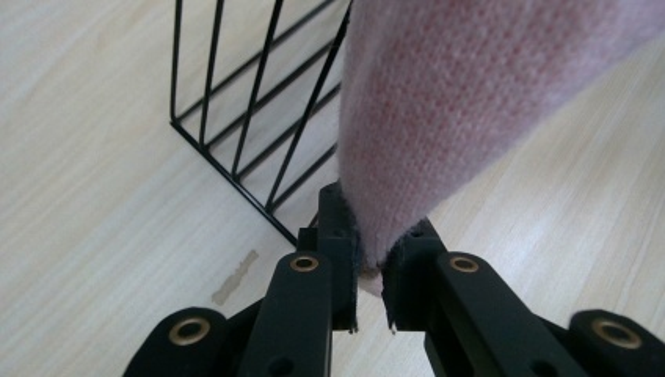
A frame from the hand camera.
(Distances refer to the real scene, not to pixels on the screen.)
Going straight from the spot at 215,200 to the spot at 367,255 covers 6 inches.
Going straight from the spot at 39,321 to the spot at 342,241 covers 9 inches.
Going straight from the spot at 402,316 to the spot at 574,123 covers 10 inches.
